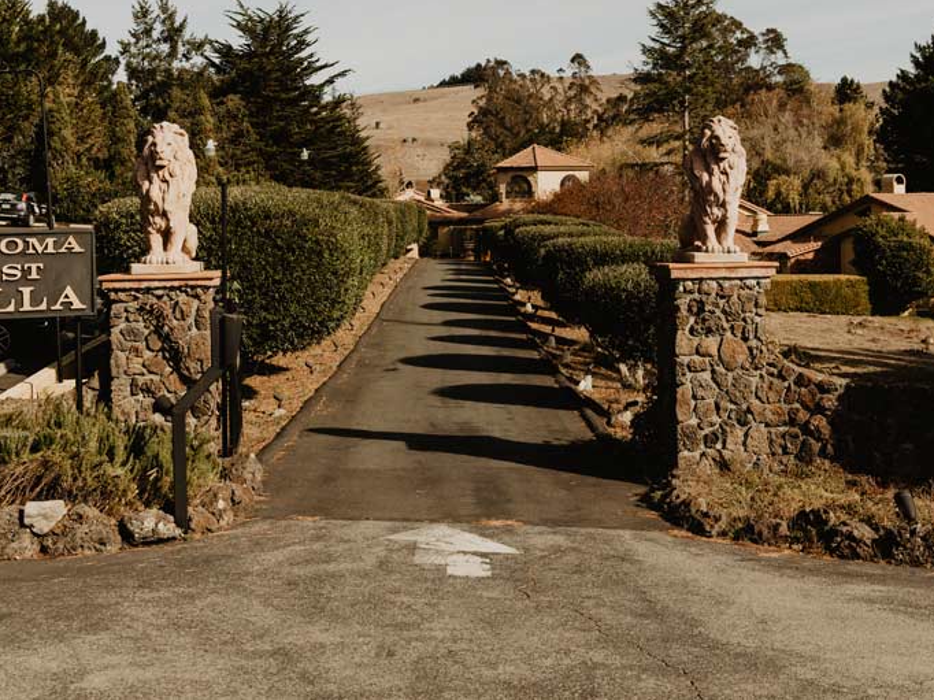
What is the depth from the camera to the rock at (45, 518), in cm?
803.9
